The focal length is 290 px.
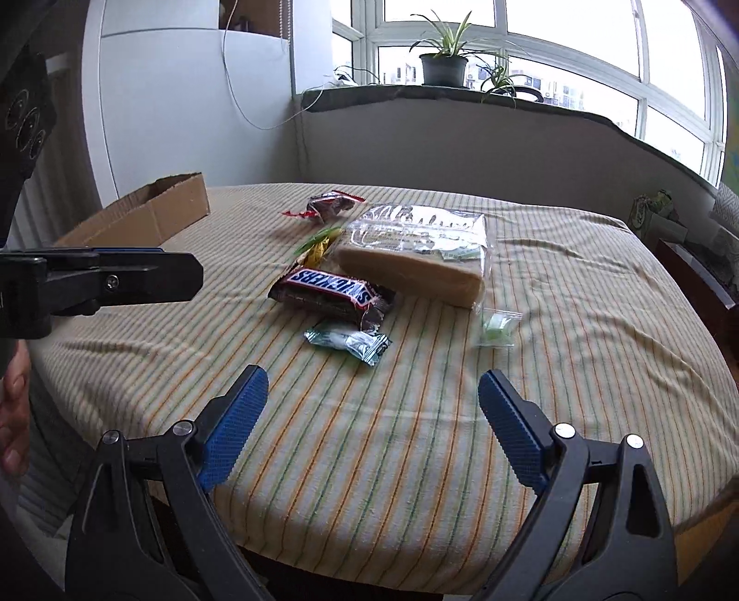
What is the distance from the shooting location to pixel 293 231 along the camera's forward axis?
0.288 m

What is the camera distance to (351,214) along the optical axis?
31.6 centimetres

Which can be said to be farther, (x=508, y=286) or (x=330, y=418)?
(x=508, y=286)

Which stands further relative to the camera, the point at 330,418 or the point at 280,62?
the point at 280,62

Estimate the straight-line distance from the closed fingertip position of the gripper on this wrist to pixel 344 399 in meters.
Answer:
0.021

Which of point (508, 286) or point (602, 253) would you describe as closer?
point (508, 286)

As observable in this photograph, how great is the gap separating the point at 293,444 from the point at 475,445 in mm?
81

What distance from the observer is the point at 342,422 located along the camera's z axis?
0.120 meters

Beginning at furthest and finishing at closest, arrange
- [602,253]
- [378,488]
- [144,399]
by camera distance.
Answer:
1. [602,253]
2. [144,399]
3. [378,488]

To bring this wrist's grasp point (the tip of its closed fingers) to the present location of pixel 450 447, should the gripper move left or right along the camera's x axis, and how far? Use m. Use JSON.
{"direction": "right", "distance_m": 0.033}

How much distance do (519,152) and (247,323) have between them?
0.754 m

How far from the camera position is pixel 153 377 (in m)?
0.133

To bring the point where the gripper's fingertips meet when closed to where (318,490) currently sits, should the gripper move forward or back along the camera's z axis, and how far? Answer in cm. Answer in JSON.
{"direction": "back", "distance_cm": 3.5}

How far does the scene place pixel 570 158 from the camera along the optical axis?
0.568 m

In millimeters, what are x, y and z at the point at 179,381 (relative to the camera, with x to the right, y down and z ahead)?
(-111, 52, 132)

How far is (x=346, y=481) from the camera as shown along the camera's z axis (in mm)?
98

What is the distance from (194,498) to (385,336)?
5.14 inches

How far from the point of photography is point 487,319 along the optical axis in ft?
0.554

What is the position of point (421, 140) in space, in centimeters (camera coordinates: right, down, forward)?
(13.7, -40.8, 68.2)

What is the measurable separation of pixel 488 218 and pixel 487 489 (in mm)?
285

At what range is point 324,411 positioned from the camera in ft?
0.410

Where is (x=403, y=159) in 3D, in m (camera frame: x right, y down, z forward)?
(0.091, -0.369, 0.727)

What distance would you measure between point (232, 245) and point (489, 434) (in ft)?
0.913

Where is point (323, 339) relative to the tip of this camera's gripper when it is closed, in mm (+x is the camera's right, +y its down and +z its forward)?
(-28, -10, 28)

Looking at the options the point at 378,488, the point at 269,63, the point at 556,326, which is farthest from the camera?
the point at 269,63

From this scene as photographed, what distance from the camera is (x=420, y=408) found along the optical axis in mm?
125

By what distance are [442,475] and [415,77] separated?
1.600 meters
